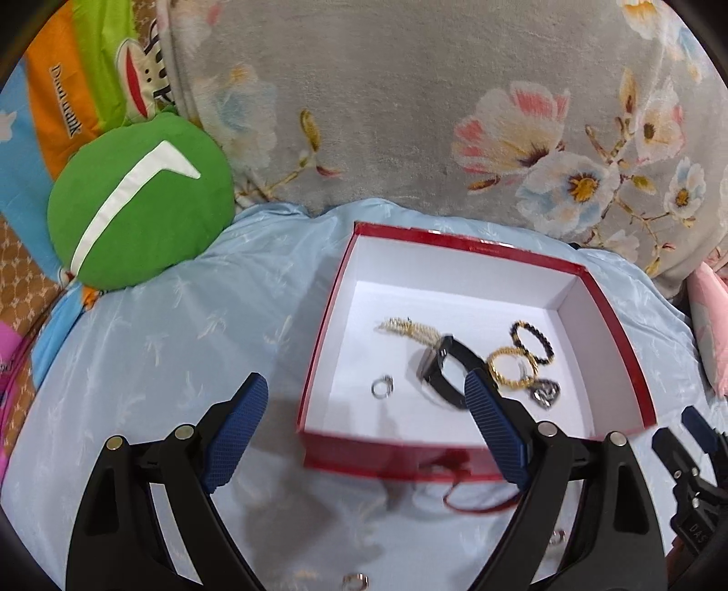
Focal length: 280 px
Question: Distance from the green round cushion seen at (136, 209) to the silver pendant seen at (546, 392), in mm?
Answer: 600

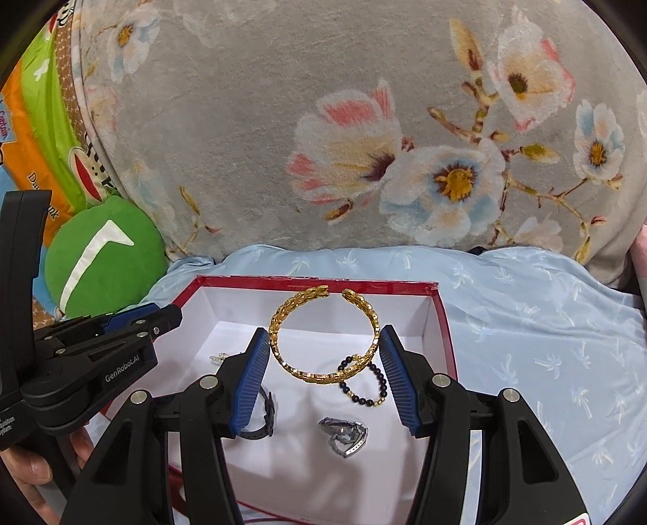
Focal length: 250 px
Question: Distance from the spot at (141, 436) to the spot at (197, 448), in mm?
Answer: 20

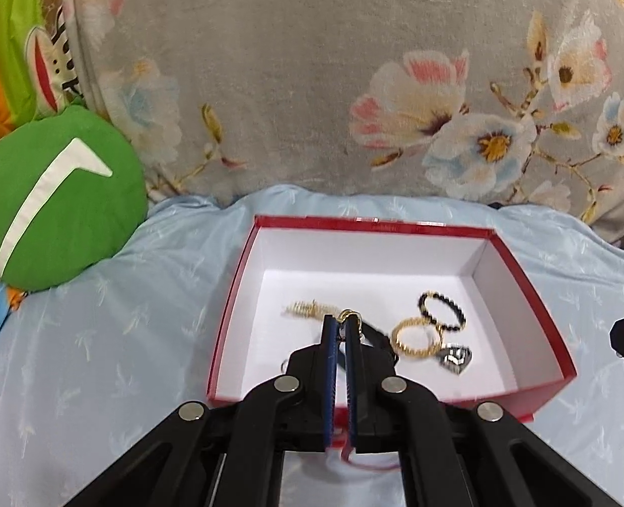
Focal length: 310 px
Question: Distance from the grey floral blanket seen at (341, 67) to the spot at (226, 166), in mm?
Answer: 253

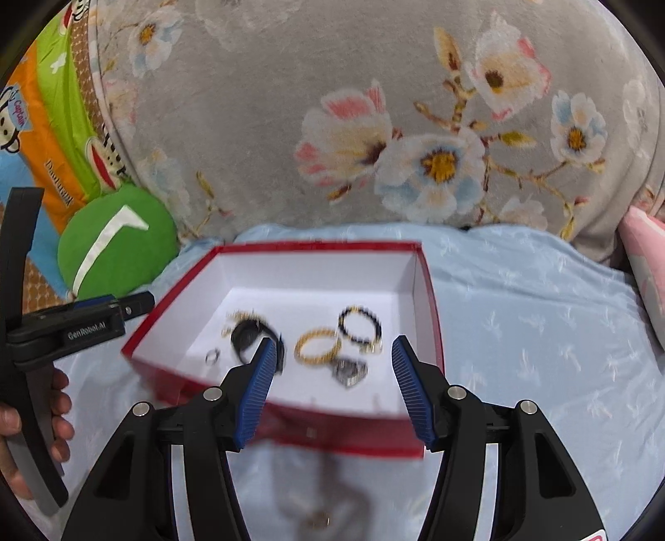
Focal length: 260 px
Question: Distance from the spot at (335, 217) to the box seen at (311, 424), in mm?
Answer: 418

